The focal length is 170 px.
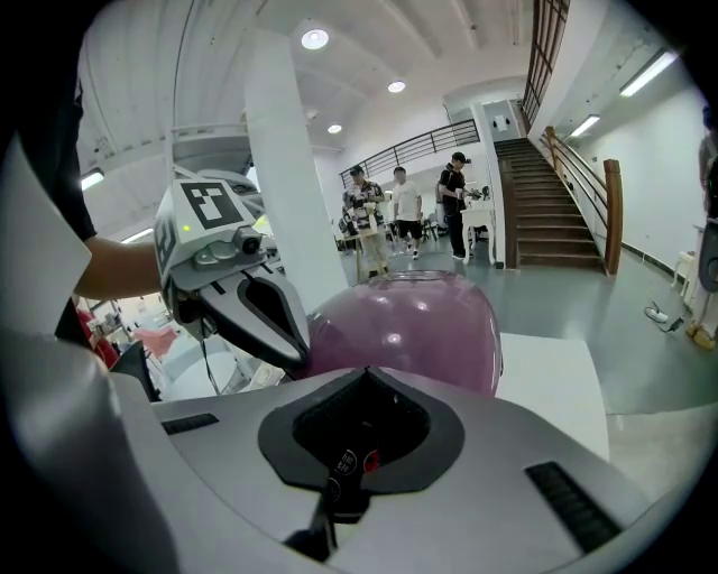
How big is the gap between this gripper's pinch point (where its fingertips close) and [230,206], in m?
0.189

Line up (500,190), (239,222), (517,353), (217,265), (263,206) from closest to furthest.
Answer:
(217,265), (239,222), (517,353), (263,206), (500,190)

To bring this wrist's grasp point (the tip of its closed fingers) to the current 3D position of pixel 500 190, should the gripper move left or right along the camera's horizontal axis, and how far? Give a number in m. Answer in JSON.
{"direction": "right", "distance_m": 1.519}

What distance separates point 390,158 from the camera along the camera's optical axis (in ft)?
18.363

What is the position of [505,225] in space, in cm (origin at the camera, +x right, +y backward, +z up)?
(162.2, -160.3, 70.0)

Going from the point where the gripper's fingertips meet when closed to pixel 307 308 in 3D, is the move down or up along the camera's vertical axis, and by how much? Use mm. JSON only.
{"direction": "down", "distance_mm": 78}

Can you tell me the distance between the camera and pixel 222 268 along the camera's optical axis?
0.125 metres

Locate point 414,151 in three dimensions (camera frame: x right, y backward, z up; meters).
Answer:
(1.700, -5.036, 4.797)

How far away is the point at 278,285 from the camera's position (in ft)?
0.558

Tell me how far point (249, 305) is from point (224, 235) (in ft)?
0.226

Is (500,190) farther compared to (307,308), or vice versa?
(500,190)

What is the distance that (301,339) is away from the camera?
14.6cm

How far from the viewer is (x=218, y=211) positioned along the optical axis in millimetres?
119

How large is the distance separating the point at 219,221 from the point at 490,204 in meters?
2.614

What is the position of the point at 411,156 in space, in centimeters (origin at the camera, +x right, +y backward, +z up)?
(159.5, -516.7, 468.1)

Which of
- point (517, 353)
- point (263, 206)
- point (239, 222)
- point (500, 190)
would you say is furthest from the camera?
point (500, 190)

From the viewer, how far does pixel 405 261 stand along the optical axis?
3.160 m

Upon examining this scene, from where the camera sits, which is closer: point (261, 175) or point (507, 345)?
point (507, 345)

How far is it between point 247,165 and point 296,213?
907 mm

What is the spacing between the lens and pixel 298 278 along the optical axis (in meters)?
0.842

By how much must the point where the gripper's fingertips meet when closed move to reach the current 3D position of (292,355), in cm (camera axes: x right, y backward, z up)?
(-5.7, -2.5, -0.7)

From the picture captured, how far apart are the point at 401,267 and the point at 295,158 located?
8.049 ft

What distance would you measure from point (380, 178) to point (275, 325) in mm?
7457

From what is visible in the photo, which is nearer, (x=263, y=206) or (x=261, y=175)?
(x=261, y=175)

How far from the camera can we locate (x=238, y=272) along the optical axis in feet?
0.470

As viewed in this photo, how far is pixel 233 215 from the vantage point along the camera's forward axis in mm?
136

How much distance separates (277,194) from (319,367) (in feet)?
2.779
